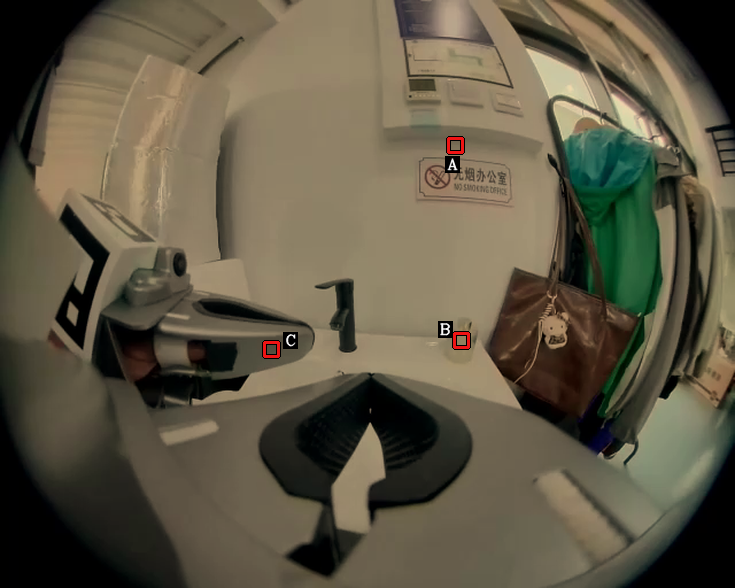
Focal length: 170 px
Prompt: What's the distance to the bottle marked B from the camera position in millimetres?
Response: 340

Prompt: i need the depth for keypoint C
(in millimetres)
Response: 100

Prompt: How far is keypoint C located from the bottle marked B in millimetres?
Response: 360

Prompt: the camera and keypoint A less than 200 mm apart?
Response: no

